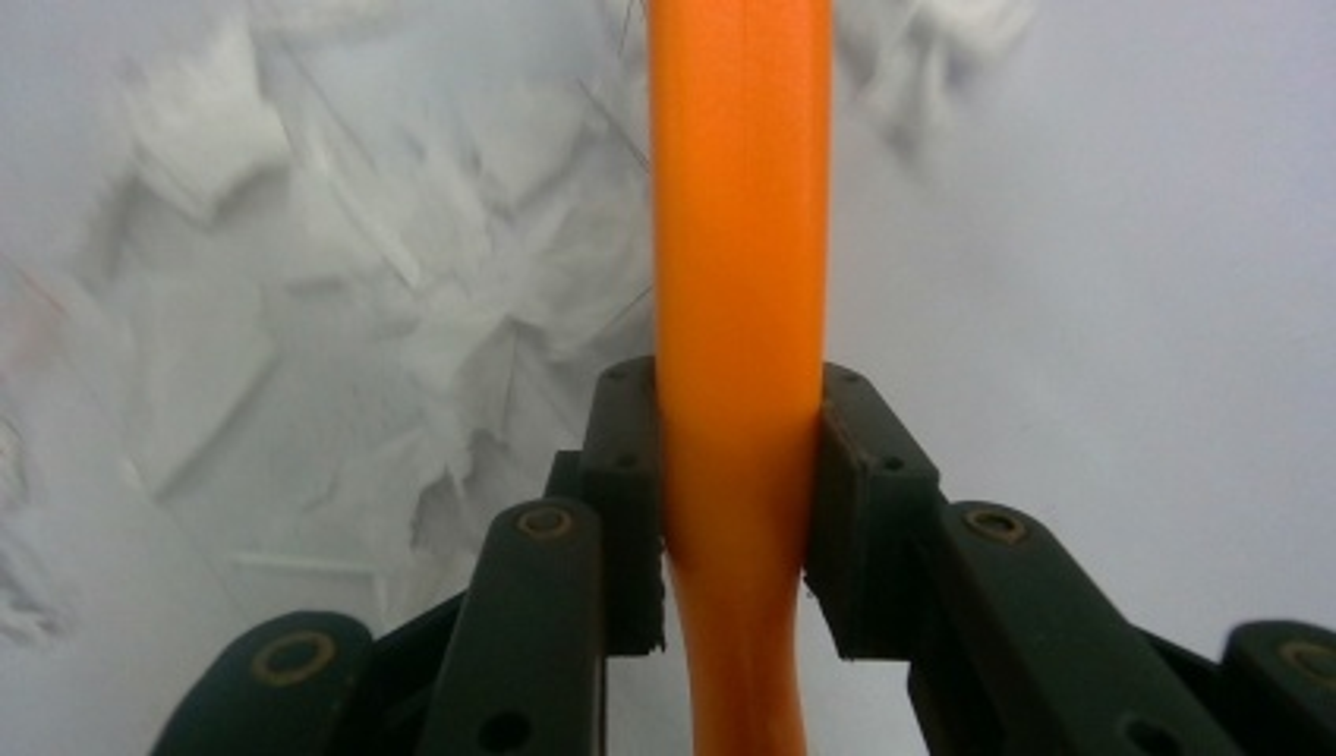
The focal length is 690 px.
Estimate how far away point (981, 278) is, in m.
0.182
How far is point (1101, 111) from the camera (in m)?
0.189
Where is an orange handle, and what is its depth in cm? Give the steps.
Location: (742, 237)
Endpoints: (656, 378), (820, 378)
Apparent span = 820 − 656 = 164 px
Real span ≈ 2.1 cm
Distance = focal length × real span / apparent span = 690 × 2.1 / 164 = 8.8 cm
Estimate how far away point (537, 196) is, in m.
0.177
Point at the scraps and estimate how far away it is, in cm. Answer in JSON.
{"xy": [319, 285], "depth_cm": 17.2}
